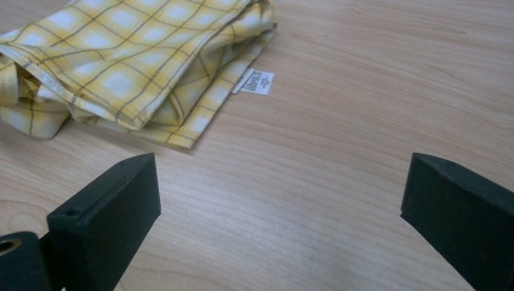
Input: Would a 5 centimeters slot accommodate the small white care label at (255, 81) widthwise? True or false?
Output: true
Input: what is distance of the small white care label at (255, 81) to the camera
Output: 20.9 centimeters
